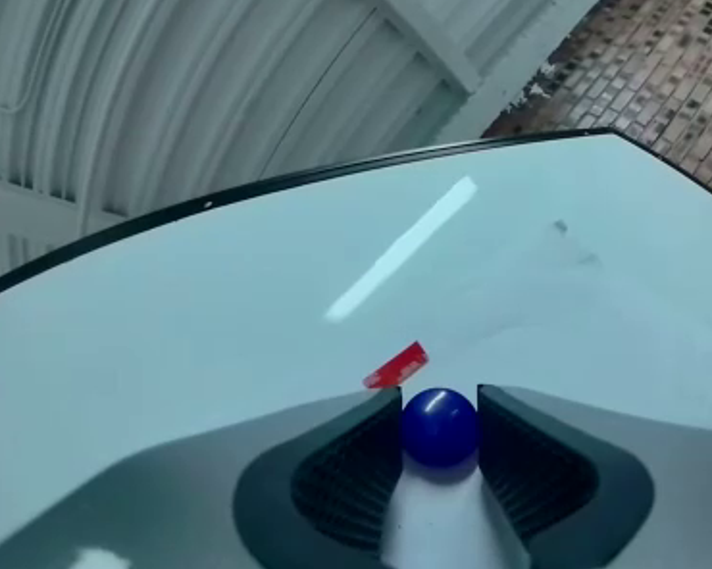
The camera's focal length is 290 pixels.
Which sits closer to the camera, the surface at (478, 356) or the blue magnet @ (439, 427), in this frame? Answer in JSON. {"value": "blue magnet @ (439, 427)"}
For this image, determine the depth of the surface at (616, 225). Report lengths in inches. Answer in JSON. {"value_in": 6.2}
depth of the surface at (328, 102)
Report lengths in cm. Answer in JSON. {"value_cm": 119.6}
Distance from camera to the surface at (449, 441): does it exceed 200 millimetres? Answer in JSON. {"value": false}
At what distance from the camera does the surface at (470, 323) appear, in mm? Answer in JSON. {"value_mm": 125}
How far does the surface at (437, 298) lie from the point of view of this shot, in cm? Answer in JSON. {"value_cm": 13.5}
